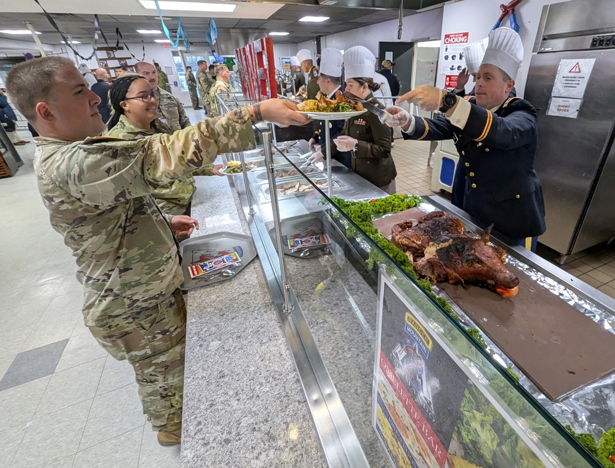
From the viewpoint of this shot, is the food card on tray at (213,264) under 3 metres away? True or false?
True.
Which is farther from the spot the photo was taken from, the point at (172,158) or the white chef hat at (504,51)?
The white chef hat at (504,51).
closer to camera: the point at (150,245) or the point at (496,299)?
The point at (496,299).
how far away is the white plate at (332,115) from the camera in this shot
1.34 metres.
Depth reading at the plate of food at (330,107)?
1.45 metres.
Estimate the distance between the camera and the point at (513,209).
1.54 metres.
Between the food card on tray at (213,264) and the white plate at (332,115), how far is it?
0.83 metres.
